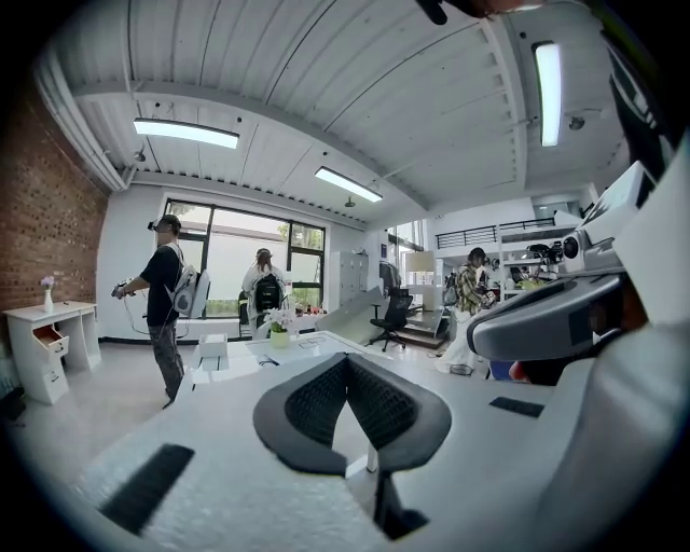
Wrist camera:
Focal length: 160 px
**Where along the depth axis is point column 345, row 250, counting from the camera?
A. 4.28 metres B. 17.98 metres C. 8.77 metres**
A

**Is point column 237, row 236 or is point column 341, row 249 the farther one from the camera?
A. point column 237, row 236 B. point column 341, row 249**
B

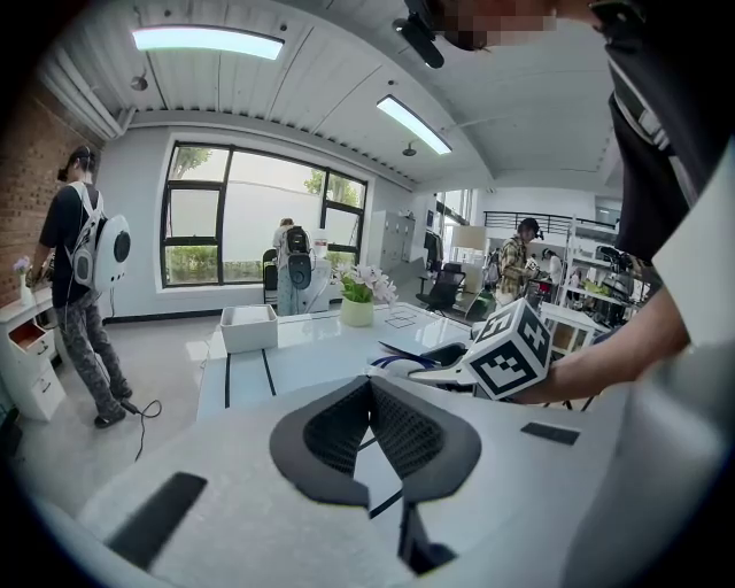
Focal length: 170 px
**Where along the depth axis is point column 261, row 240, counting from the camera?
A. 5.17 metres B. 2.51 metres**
B

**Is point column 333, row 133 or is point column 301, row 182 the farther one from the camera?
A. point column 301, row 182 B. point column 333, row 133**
A

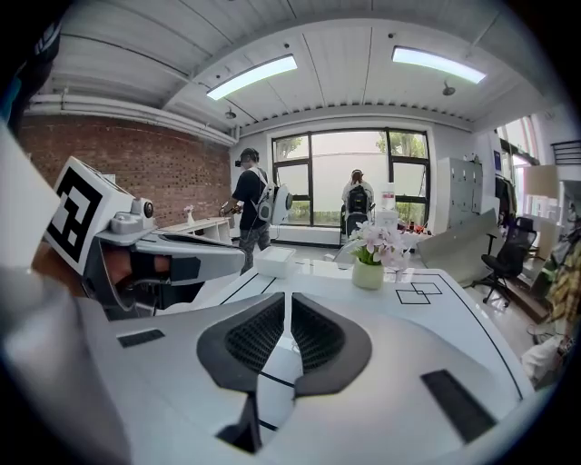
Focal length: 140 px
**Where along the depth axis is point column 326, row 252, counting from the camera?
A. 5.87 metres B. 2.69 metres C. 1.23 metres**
B

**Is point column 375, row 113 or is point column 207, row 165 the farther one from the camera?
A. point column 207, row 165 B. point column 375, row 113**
A

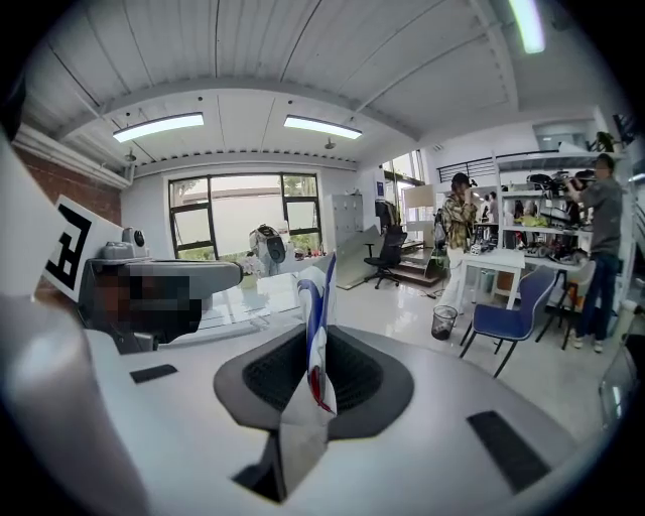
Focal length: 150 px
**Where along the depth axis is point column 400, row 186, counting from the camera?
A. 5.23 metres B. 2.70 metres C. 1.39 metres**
A

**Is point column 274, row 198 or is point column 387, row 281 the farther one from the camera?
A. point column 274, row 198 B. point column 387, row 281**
A

